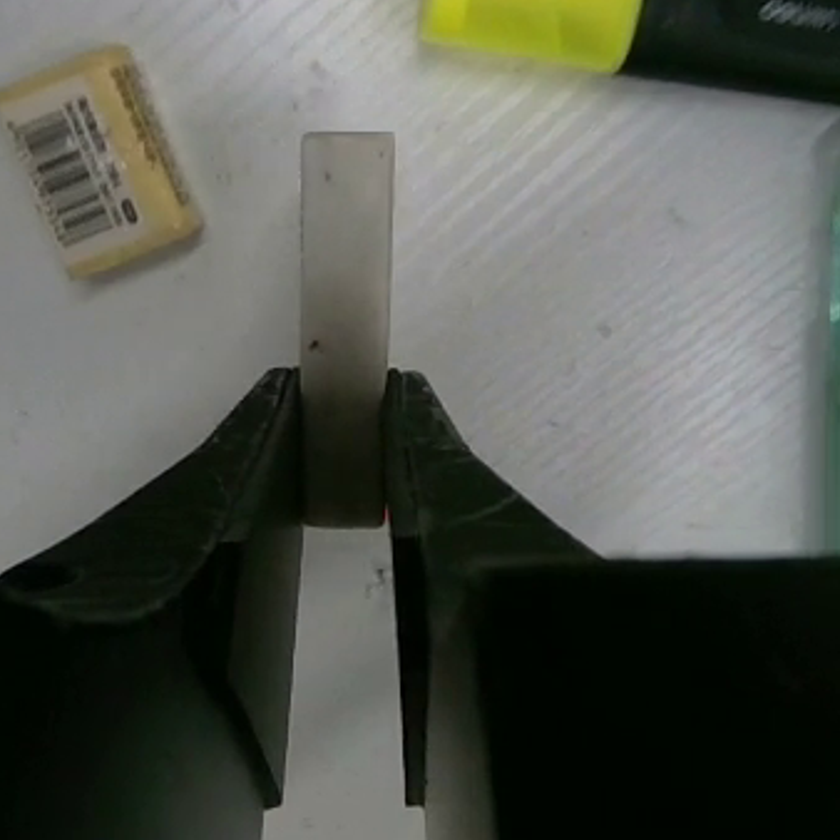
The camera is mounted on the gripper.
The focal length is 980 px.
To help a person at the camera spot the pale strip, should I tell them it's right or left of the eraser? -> right
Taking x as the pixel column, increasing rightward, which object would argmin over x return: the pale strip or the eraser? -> the eraser
